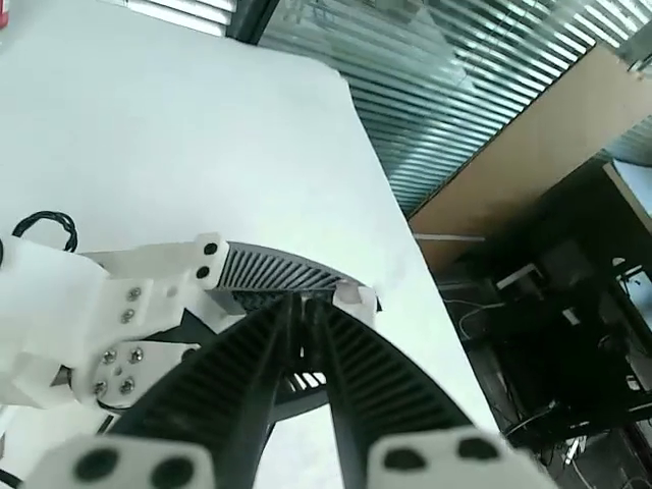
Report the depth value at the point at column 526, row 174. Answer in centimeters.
125.2 cm.
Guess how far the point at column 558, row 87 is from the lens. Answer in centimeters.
Around 105.5 cm.
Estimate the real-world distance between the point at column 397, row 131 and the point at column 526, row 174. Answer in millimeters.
Roughly 427 mm in a straight line.
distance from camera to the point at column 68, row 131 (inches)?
About 18.9 in from the camera.
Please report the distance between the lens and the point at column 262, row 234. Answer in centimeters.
About 53.3 cm from the camera.
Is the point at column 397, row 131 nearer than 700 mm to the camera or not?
No.
